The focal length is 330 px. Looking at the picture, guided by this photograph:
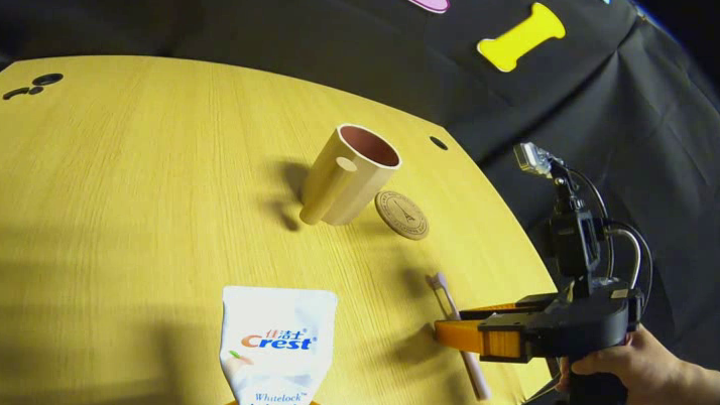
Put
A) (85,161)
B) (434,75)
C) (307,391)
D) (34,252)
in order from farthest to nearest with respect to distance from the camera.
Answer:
(434,75) → (85,161) → (34,252) → (307,391)

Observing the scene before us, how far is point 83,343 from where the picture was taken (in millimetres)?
140

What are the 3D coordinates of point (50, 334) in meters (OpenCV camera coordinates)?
(-0.211, 0.095, 0.127)

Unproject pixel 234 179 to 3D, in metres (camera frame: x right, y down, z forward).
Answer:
(-0.135, -0.032, 0.336)

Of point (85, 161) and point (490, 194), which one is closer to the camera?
point (85, 161)

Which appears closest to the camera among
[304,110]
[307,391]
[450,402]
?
[307,391]

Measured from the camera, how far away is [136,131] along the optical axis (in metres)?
0.313

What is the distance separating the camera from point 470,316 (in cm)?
34.2

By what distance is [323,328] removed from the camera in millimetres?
121

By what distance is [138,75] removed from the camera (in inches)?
15.92

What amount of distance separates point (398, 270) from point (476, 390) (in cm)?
19.5

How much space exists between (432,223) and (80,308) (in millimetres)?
461

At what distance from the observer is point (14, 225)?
15.8 centimetres

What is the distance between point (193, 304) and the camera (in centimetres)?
21.2

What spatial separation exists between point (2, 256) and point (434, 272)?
47.6 cm

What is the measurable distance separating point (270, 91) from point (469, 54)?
0.476 metres

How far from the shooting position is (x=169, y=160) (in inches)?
12.09

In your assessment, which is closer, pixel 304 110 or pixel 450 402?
pixel 450 402

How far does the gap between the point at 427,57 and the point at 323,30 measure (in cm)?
24.6

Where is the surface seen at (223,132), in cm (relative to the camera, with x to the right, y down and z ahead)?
(-17.1, -11.1, 39.0)

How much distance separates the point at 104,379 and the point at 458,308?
1.293 ft

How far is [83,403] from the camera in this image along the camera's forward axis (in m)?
0.110
